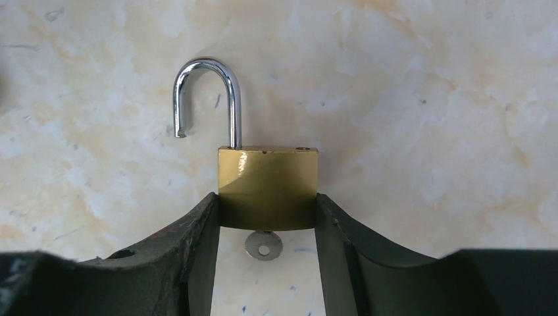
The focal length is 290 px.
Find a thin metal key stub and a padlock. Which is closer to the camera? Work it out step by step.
Thin metal key stub: pixel (264, 243), depth ≈ 15.6 cm
Padlock: pixel (268, 174), depth ≈ 12.9 cm
Compare the depths: 12.9 < 15.6
Closer to the camera: padlock
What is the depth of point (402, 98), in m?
0.153
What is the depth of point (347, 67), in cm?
14.9
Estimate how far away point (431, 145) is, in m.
0.159
